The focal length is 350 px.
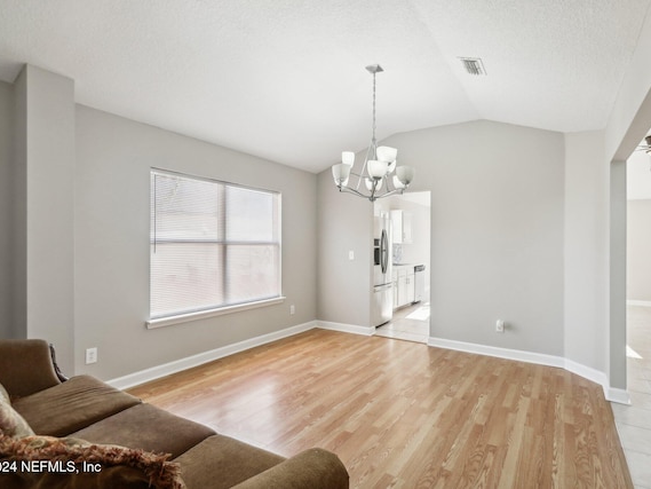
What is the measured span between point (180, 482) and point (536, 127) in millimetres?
4501

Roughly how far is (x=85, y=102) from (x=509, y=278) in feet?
15.1

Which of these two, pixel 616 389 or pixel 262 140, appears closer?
pixel 616 389

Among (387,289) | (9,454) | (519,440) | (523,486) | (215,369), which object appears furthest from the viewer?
(387,289)

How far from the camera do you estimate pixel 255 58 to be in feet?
9.25

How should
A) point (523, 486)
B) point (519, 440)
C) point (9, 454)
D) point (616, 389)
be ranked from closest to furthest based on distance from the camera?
1. point (9, 454)
2. point (523, 486)
3. point (519, 440)
4. point (616, 389)

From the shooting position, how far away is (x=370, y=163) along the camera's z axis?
2.76m

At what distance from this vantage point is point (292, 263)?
5207 millimetres

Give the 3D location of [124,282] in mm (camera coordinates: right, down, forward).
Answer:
(-1848, 348, 3297)

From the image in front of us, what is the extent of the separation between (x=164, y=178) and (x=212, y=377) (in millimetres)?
2071

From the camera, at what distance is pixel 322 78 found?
10.6ft

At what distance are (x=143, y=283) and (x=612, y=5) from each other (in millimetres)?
3993

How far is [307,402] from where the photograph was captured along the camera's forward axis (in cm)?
296

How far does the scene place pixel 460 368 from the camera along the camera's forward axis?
3741mm

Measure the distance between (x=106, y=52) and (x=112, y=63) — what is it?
116 millimetres

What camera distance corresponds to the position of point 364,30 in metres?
2.57

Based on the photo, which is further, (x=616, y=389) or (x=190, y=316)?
(x=190, y=316)

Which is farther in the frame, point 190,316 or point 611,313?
point 190,316

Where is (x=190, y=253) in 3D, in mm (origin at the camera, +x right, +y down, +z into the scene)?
(-1462, 100, 3862)

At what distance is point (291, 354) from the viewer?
4265 millimetres

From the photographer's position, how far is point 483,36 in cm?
232

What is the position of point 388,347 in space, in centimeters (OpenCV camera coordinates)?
(83, 135, 454)

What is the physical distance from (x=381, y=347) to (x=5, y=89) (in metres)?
4.40
